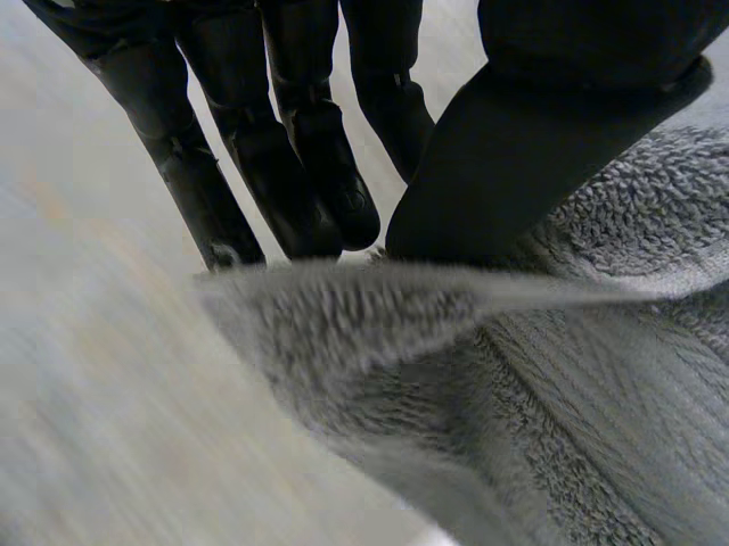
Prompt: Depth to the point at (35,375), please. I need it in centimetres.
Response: The depth is 48.0 cm.

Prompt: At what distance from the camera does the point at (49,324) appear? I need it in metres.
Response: It's 0.489 m away.

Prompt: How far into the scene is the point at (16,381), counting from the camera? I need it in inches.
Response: The point at (16,381) sits about 18.7 in away.

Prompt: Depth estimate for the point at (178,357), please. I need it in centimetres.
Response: I'd say 51.0 cm.

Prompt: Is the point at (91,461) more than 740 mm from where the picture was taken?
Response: no

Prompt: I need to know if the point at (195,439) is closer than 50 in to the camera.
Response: yes

